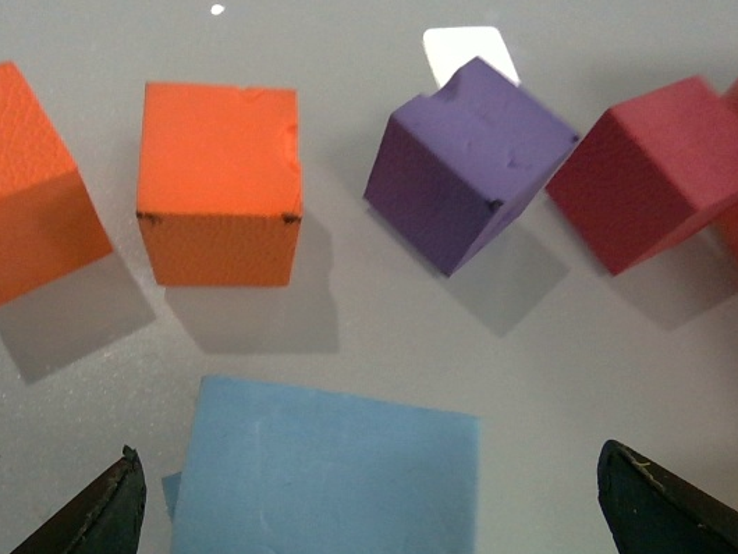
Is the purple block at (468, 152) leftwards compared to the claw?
nope

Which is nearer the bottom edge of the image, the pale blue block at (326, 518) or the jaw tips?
the pale blue block at (326, 518)

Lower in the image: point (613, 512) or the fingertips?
point (613, 512)

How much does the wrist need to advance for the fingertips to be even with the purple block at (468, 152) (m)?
0.147 metres

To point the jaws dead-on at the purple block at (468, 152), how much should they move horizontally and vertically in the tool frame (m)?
0.055 metres right, 0.021 metres up

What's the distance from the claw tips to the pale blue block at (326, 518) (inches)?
0.7 inches

